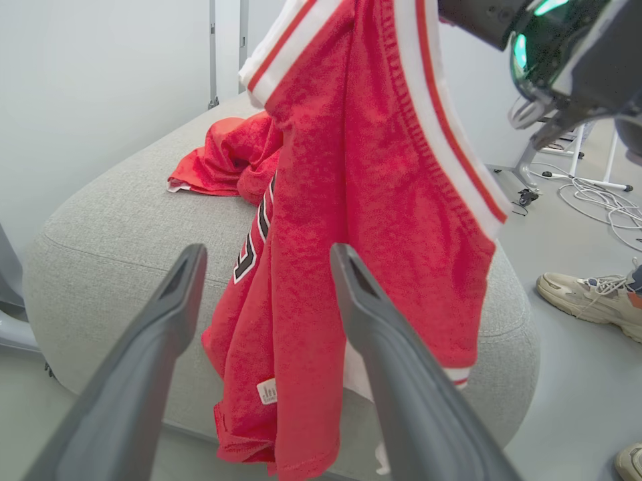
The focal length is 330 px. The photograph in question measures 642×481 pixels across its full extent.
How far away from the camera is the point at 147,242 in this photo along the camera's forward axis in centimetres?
30.4

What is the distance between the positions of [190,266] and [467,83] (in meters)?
1.418

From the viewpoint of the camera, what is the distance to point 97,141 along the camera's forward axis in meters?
0.700

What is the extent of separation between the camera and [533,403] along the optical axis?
2.032 feet

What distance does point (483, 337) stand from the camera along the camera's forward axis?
29.1 cm

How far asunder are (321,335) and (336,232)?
0.062 meters

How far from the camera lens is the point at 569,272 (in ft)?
3.308

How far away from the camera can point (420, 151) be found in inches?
5.74

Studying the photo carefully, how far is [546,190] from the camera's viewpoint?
1.492 metres

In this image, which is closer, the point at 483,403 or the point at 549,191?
the point at 483,403

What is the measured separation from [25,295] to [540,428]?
0.783 m

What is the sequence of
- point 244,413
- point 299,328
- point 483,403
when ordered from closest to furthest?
1. point 299,328
2. point 244,413
3. point 483,403

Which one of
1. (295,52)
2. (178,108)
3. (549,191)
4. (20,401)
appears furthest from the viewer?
(549,191)

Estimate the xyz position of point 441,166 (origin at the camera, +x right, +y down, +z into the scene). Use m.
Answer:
(0.050, -0.031, 0.144)

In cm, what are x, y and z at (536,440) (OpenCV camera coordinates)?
(34.2, 32.1, 56.4)

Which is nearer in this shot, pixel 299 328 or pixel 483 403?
pixel 299 328

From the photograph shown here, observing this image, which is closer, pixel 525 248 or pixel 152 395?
pixel 152 395

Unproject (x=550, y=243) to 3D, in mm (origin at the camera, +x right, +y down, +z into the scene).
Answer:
(727, 8, 1135)

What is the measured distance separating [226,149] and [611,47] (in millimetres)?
299

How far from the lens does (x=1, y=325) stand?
479mm

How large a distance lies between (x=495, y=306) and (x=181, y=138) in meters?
0.482

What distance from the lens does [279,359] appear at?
0.636 feet

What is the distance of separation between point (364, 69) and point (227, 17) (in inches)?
56.65
